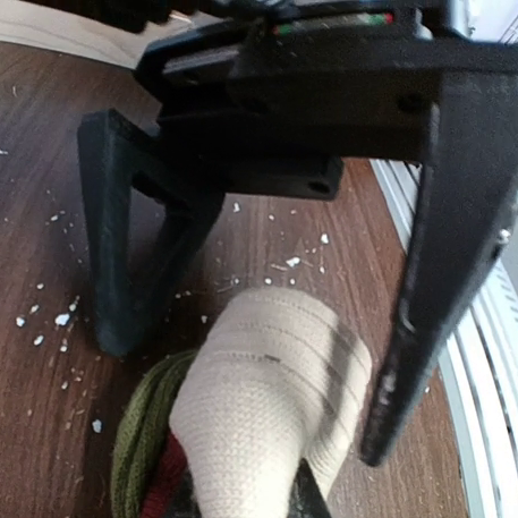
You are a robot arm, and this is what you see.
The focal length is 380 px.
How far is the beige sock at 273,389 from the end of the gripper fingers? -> 30 millimeters
